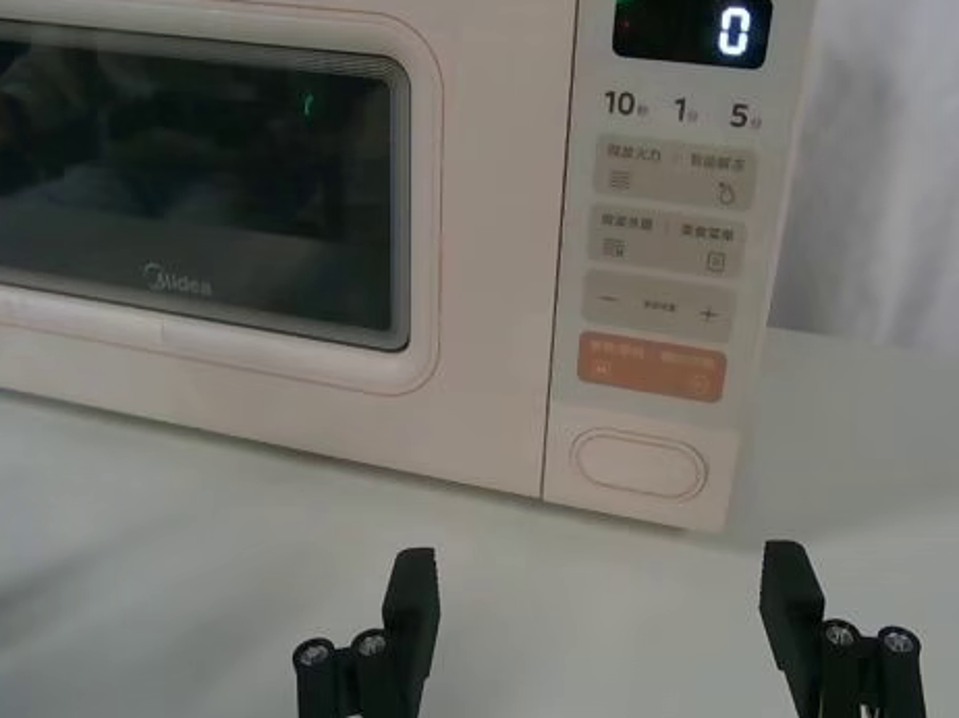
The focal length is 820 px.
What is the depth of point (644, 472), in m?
0.347
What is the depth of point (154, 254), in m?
0.371
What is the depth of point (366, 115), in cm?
32.2
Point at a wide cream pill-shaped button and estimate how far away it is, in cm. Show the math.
Position in the image: (640, 463)
Edges: (571, 451), (705, 477)
Span in the image = sqrt((705 - 571)**2 + (477 - 451)**2) = 136 px
Physical span ~ 5.8 cm
Depth = focal length * physical span / span in the image = 820 * 5.8 / 136 = 35.0 cm
